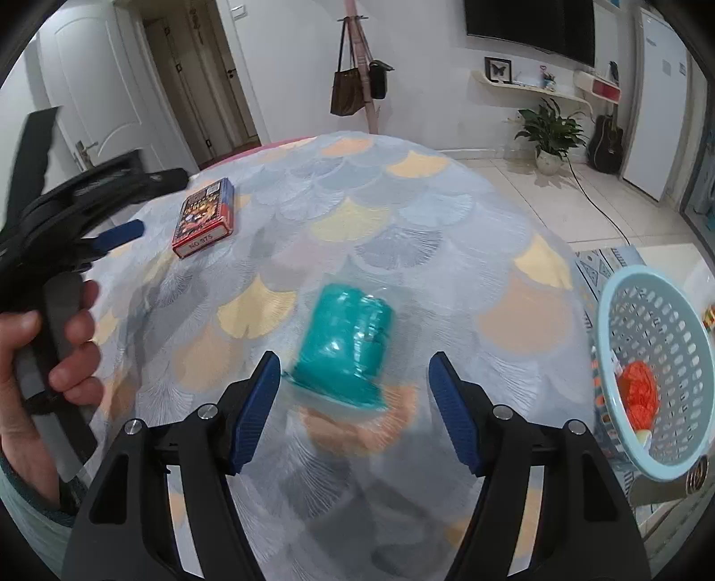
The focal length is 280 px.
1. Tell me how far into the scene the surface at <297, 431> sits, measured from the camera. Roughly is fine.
Approximately 12 centimetres.
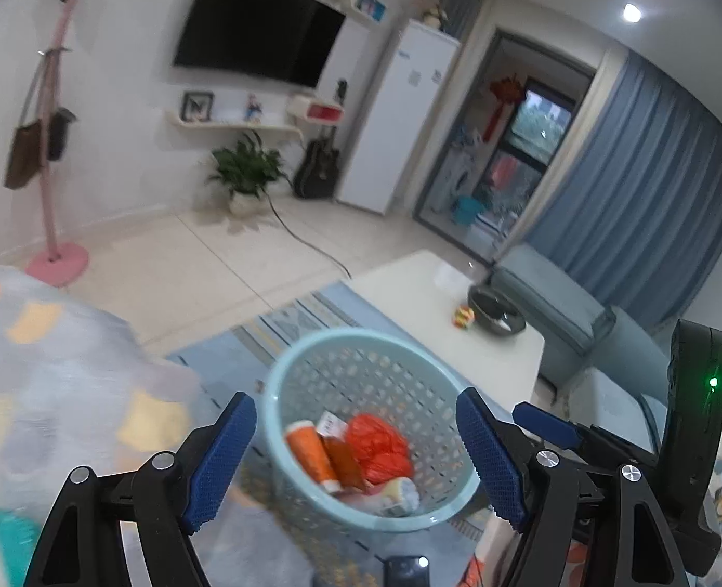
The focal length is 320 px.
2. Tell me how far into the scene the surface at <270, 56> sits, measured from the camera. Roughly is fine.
Approximately 147 centimetres.
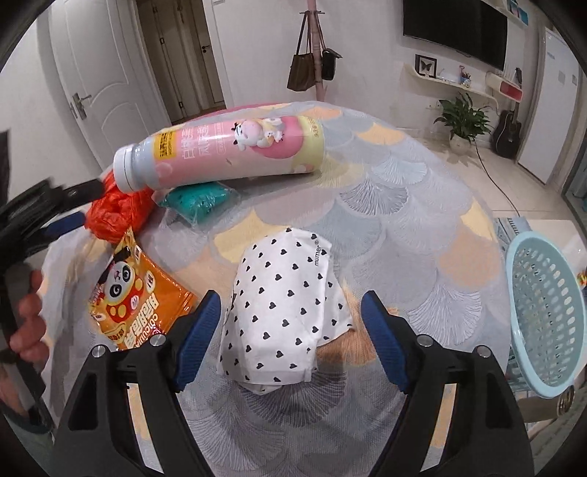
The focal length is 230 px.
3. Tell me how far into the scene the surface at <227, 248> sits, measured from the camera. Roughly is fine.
Approximately 16 centimetres.
